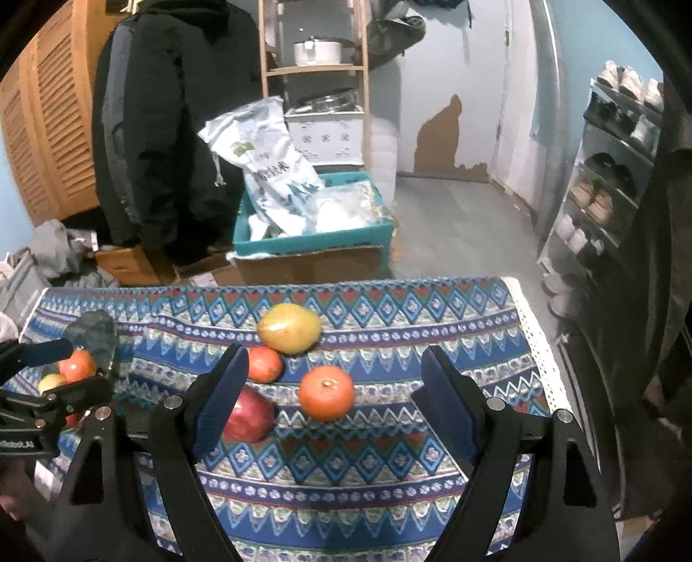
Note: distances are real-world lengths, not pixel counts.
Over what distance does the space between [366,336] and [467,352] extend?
146mm

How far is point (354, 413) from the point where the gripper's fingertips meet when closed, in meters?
0.20

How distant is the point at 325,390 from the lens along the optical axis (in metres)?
0.26

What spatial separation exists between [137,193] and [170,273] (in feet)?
1.67

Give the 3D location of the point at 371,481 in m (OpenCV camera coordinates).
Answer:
(0.040, 0.216, 0.225)

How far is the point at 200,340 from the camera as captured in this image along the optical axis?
0.35 meters

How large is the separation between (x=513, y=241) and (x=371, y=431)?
1242 millimetres

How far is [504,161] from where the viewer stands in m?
1.38

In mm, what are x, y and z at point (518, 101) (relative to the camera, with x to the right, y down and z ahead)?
(1124, -1088, 1057)

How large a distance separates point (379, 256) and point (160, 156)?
1.920 feet

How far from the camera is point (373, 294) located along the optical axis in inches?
15.16

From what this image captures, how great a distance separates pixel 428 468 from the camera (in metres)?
0.23

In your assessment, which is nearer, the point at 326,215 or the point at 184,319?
the point at 184,319

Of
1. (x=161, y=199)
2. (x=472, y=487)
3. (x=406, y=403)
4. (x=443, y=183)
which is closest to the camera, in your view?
(x=472, y=487)

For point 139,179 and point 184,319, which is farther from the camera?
point 139,179

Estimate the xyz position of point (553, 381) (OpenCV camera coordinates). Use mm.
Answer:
(292, 136, 246)

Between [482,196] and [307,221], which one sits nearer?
[307,221]

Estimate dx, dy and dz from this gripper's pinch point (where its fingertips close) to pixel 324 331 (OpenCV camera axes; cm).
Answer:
(-1.5, 3.5, 23.5)

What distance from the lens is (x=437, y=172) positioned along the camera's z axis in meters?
1.58

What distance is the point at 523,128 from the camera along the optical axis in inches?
44.46

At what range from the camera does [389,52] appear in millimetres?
592

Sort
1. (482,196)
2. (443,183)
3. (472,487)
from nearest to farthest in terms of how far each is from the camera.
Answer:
(472,487)
(482,196)
(443,183)

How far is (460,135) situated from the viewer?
1381 mm

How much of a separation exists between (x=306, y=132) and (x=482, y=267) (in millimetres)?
846

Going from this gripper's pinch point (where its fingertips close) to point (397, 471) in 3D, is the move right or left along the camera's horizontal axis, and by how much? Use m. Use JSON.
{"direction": "right", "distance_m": 0.068}

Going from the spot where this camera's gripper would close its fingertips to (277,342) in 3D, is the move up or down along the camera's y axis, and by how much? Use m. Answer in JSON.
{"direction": "down", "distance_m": 0.037}

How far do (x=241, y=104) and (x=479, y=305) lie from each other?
0.72 m
